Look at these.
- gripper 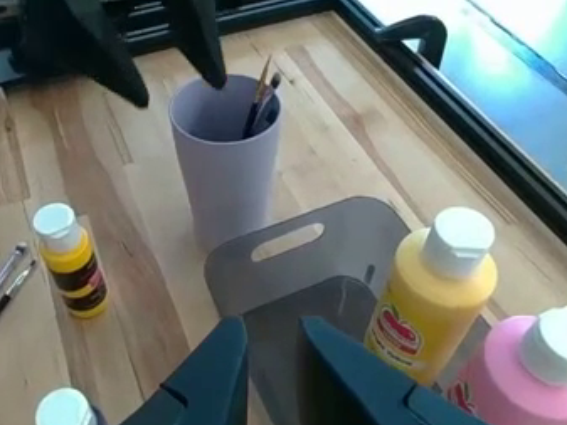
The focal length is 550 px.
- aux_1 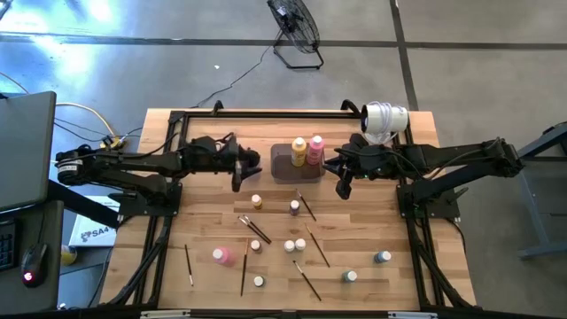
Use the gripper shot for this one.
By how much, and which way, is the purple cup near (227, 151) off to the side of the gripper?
Left 10 millimeters.
